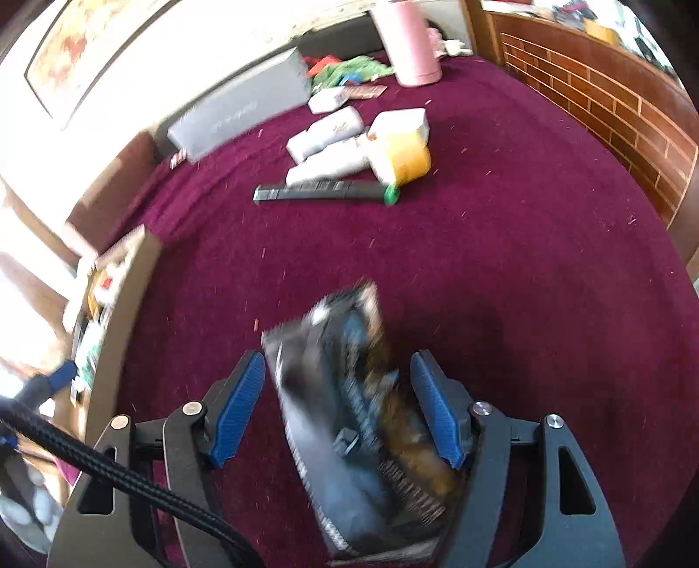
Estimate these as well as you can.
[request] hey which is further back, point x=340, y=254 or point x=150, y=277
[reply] Point x=150, y=277.
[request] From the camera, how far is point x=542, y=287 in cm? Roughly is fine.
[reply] 11 cm.
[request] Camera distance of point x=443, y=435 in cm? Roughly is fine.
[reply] 7 cm.
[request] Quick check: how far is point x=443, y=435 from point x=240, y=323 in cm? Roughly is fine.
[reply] 15 cm.
